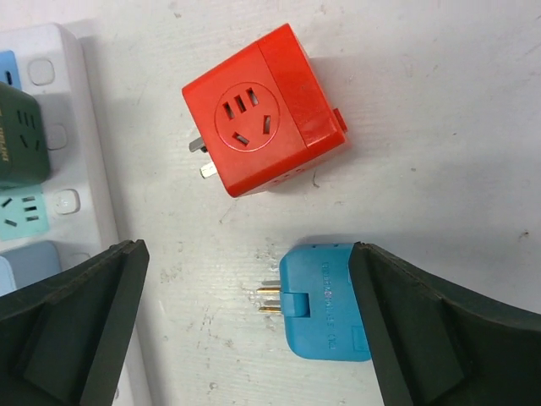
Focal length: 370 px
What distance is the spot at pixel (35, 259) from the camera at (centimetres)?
20.1
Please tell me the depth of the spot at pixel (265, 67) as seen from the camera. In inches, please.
6.4
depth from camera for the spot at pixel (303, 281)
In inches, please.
8.3
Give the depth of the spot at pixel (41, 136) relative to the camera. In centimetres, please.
21.8
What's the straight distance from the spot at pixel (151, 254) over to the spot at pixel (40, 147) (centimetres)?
9.7
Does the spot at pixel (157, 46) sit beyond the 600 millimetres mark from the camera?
no
